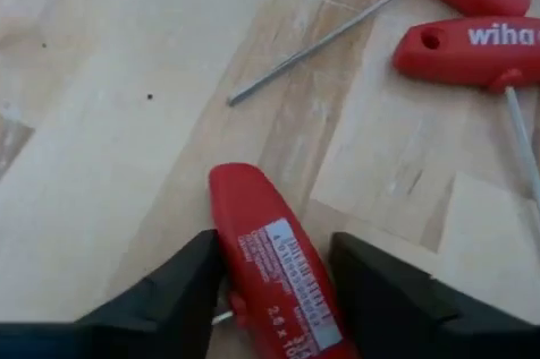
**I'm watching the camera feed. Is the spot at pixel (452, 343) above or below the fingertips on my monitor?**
Below

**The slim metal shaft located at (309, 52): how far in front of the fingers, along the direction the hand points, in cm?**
3.4

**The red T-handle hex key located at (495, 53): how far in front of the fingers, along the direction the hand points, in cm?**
2.7

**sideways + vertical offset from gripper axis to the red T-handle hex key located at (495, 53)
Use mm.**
right: 69, then up: 55

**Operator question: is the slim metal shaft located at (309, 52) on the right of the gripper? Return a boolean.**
True

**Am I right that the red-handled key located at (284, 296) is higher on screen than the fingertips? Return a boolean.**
False

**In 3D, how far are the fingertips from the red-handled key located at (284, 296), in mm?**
27

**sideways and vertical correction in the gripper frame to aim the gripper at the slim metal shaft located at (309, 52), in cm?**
right: 1.2, then up: 5.5

